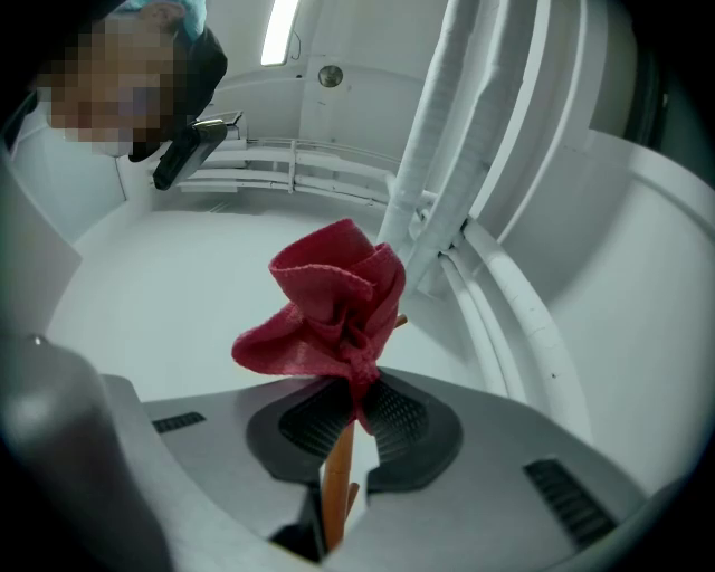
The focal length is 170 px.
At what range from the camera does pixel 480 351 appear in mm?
445

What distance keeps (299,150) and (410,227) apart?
112.8cm

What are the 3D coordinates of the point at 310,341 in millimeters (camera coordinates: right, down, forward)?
(-27, 34, 94)

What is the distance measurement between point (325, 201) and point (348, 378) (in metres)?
1.997

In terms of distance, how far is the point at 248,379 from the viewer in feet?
1.662

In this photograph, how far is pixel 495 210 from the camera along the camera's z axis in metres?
0.616

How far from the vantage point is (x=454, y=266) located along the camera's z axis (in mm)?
704

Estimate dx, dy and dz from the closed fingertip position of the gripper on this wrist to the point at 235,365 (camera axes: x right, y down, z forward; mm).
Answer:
(-456, 264, 416)

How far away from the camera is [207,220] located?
1140 mm

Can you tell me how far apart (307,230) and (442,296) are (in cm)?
112.2

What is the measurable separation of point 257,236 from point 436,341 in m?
1.355

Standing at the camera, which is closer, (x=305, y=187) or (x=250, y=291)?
(x=250, y=291)

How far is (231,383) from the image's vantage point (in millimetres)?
474

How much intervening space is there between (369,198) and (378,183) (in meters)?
0.228

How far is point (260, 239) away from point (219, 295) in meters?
0.533

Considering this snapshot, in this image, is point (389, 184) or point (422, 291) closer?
point (389, 184)

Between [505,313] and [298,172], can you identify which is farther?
[298,172]

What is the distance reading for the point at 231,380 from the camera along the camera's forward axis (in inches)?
18.98

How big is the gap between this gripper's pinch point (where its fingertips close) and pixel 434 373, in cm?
76.9

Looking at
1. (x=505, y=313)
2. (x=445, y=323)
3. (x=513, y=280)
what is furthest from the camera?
(x=445, y=323)

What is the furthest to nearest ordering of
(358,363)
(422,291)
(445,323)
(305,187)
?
(305,187), (422,291), (445,323), (358,363)

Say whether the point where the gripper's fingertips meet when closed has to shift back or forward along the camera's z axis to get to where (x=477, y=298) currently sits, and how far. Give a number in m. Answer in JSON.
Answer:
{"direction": "forward", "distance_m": 0.418}

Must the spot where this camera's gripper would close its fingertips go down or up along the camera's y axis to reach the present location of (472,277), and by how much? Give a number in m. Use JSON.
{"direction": "up", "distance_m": 0.075}

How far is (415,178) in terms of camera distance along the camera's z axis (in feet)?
1.784

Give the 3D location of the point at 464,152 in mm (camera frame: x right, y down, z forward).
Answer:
(392, -476, 456)

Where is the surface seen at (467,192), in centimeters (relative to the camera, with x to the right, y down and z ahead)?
(42.4, -34.5, 52.7)

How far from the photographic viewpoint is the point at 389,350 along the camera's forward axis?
0.728 m
